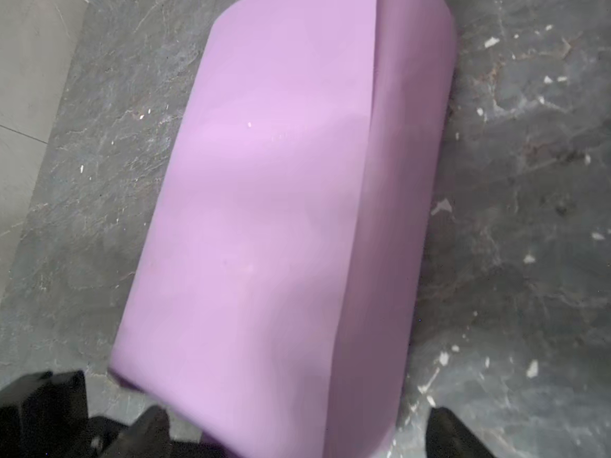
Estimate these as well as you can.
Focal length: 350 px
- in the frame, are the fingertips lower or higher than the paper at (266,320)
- lower
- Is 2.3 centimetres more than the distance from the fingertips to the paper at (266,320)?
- nope
